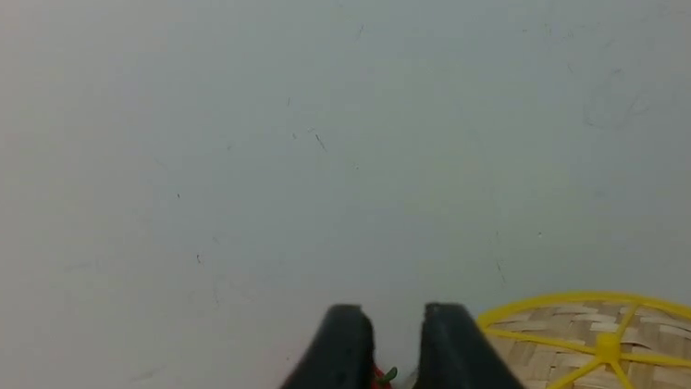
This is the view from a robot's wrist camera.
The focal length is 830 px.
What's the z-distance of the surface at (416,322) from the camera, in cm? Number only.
66.4
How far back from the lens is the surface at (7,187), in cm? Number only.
54.3
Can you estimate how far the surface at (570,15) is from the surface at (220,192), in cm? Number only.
29.1
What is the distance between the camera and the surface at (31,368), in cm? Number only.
58.5
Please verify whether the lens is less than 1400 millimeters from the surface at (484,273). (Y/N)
Y
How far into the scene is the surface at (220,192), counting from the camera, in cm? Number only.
58.5
